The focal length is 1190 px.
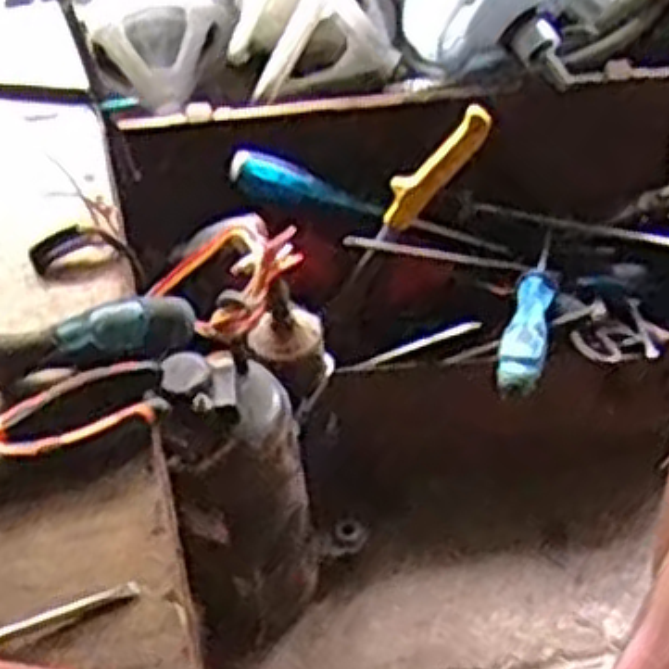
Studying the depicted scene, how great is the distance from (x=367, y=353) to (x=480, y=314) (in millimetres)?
99

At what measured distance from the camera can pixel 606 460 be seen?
0.935m

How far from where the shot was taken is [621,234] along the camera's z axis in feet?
3.124

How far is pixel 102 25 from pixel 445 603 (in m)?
0.530

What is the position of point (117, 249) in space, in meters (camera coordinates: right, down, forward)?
(-0.127, -0.050, 0.702)

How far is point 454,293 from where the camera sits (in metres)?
0.925

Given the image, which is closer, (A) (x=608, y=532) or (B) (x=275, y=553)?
(B) (x=275, y=553)

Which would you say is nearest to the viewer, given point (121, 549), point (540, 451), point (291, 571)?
point (121, 549)

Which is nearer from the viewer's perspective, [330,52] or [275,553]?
[275,553]

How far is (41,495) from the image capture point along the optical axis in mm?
583

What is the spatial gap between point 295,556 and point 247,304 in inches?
8.56

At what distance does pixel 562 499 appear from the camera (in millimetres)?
958

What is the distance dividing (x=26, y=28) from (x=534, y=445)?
50.4 cm

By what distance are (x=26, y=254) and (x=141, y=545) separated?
0.220 m

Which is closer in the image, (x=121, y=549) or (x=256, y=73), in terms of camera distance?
(x=121, y=549)

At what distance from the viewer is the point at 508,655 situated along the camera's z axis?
2.845 ft

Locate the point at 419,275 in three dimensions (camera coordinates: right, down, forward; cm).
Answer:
(6.5, -4.4, 92.1)

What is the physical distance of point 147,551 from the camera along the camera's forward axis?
560mm

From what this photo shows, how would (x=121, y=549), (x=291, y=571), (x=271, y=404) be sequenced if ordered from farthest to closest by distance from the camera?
(x=291, y=571) → (x=271, y=404) → (x=121, y=549)

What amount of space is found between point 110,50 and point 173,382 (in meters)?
0.361

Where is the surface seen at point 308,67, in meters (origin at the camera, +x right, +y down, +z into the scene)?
(-0.022, -0.222, 1.023)

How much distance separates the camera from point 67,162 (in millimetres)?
744

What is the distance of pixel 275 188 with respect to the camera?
0.908 metres
